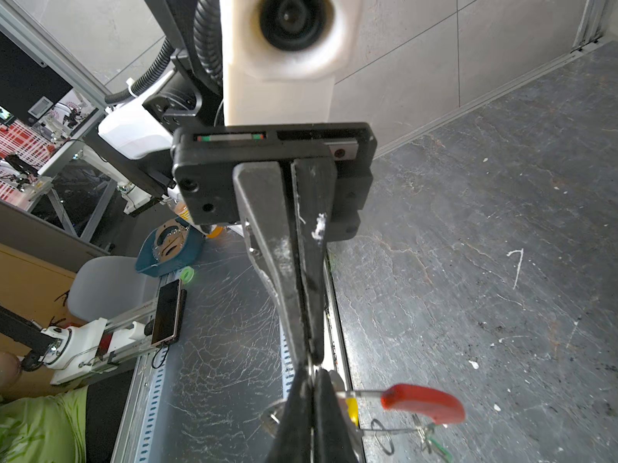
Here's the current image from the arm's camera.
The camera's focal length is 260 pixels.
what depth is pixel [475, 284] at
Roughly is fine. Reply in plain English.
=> Judging by eye, pixel [475, 284] is 43 cm from the camera.
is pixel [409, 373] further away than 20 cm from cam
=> Yes.
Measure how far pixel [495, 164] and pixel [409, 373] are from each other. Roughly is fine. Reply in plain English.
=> From pixel [495, 164] to pixel [409, 373] it is 42 cm.
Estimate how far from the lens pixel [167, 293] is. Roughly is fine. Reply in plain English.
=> Pixel [167, 293] sits 75 cm from the camera.
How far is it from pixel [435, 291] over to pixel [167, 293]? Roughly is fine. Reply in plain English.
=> The distance of pixel [435, 291] from pixel [167, 293] is about 70 cm.
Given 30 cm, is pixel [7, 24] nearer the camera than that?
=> No.
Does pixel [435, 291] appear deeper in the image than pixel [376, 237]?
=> No.
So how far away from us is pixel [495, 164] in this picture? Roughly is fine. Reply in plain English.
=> Looking through the camera, pixel [495, 164] is about 52 cm away.
